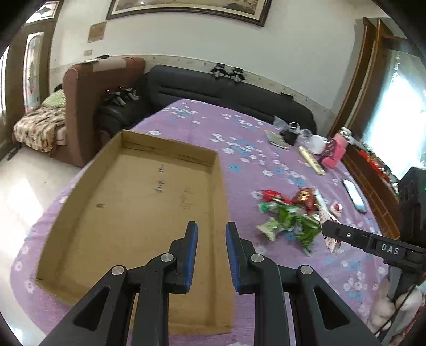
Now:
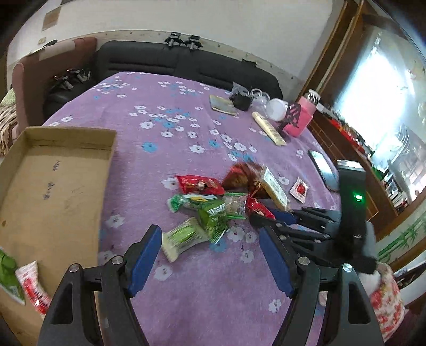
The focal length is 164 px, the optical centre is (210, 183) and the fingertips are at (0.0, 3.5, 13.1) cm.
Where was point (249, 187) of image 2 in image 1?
[307, 202]
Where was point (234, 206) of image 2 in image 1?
[300, 212]
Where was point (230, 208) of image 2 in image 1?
[297, 213]
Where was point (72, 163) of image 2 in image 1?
[175, 169]
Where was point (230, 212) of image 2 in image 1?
[297, 216]
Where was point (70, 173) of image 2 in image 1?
[176, 177]
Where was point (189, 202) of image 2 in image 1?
[275, 205]
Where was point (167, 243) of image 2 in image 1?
[267, 229]
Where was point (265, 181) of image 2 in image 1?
[316, 198]
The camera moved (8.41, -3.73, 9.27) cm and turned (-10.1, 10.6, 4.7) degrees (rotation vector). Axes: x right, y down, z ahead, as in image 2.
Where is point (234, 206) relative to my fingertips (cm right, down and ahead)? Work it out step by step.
Same point in image 1: (300, 212)
Lens distortion: too large to triangulate
Estimated depth ≈ 20.1 cm
Right of the camera = (x - centre x) · depth / focal length = (234 - 210) · 20.1 / 164 = 2.9 cm
Down from the camera = (y - centre y) · depth / focal length = (206 - 183) · 20.1 / 164 = 2.8 cm
From the fingertips = (right, down, depth) - fingertips = (2.9, 2.8, 20.1) - (0.0, 3.5, 13.1) = (2.9, -0.7, 7.0) cm
Between the fingers? no
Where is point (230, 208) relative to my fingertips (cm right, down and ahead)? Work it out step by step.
Same point in image 1: (297, 213)
Lens distortion: too large to triangulate
Estimated depth ≈ 19.9 cm
Right of the camera = (x - centre x) · depth / focal length = (230 - 210) · 19.9 / 164 = 2.4 cm
Down from the camera = (y - centre y) · depth / focal length = (208 - 183) · 19.9 / 164 = 3.0 cm
From the fingertips = (right, down, depth) - fingertips = (2.4, 3.0, 19.9) - (0.0, 3.5, 13.1) = (2.4, -0.5, 6.8) cm
Between the fingers? no
